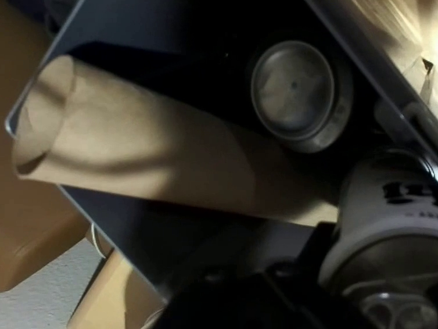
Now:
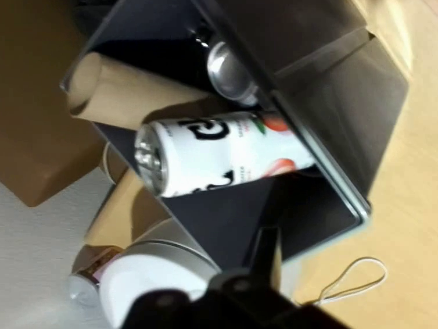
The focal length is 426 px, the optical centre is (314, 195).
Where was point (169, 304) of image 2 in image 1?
on the gripper
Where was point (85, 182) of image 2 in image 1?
[69, 257]
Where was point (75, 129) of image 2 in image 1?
[57, 196]
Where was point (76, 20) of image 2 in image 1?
hidden
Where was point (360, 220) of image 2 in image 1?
out of view
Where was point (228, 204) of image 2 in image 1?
hidden
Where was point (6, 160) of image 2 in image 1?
out of view
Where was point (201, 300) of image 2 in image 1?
on the gripper
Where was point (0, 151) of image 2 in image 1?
out of view
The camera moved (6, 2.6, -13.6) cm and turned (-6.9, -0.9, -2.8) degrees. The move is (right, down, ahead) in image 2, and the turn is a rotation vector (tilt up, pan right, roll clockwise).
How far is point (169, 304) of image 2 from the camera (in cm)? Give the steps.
Same point in image 1: it moves with the camera, so can't triangulate
Depth: about 10.5 cm
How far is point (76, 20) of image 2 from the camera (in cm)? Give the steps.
Same point in image 1: hidden, so can't triangulate
Depth: about 92.3 cm
